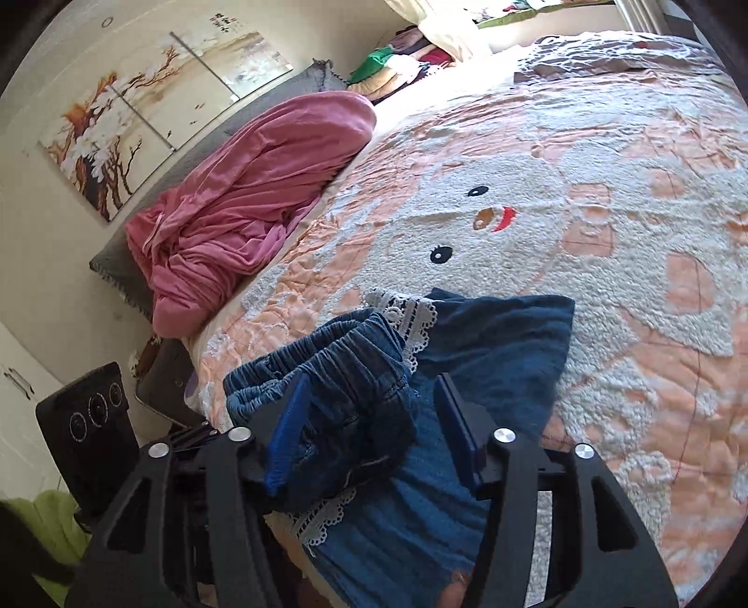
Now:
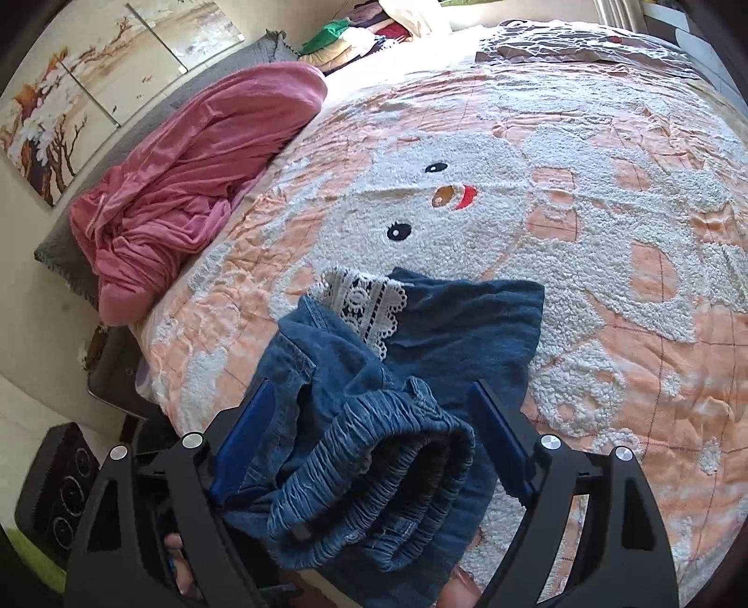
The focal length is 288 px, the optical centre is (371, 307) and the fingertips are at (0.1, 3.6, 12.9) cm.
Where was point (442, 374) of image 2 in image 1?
[467, 389]
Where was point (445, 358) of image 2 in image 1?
[472, 373]
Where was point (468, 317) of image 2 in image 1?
[496, 333]
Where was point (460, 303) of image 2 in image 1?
[488, 319]
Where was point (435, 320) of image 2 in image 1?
[464, 336]
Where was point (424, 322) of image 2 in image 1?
[453, 338]
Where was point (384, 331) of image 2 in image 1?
[416, 347]
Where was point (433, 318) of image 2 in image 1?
[462, 334]
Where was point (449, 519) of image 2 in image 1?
[457, 535]
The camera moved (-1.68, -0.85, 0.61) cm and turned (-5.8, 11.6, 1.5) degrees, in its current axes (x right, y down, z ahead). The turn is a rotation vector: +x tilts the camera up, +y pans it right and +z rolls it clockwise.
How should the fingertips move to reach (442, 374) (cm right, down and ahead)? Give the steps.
In image 1: (467, 389)
Lens distortion: too large to triangulate
Depth by eye ≈ 16.4 cm
Right of the camera ≈ 4.2 cm
Down from the camera ≈ 4.0 cm
From the fingertips = (right, down, depth) - fingertips = (4.2, 4.0, 16.4) - (0.1, 3.6, 12.9) = (4.1, 0.4, 3.5) cm
Would the fingertips close on that exact spot? no
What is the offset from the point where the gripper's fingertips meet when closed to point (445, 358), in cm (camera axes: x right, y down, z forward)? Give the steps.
In image 1: (472, 373)
Lens distortion: too large to triangulate
Depth by eye ≈ 16.6 cm
Right of the camera = (x - centre x) * depth / focal length = (445 - 371) * 16.6 / 288 = 4.3 cm
Down from the camera = (y - centre y) * depth / focal length = (358 - 307) * 16.6 / 288 = 2.9 cm
From the fingertips = (right, down, depth) - fingertips = (4.3, 2.9, 16.6) - (0.1, 3.6, 12.9) = (4.2, -0.7, 3.7) cm
Would the fingertips close on that exact spot? no
